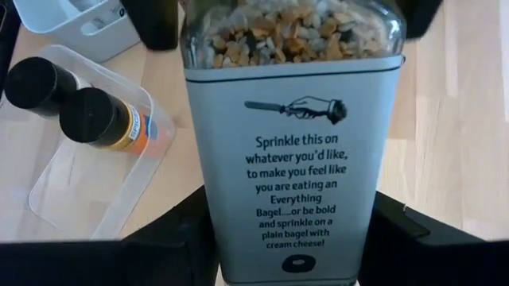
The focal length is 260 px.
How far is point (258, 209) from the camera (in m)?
0.065
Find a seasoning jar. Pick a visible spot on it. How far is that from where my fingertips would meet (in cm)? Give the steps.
Where the fingertips would meet: pixel (278, 186), depth: about 10.9 cm
Seasoning jar: pixel (41, 83), depth: about 20.4 cm
Ahead = object depth - fingertip depth = 20.4 - 10.9 = 9.5 cm
Right of the fingertips: about -18.0 cm
Down from the fingertips: about -6.6 cm
Distance = sqrt(ahead^2 + right^2 + down^2) = sqrt(9.5^2 + (-18.0)^2 + (-6.6)^2) = 21.4 cm
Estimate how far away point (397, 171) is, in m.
0.282
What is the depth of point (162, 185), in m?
0.300
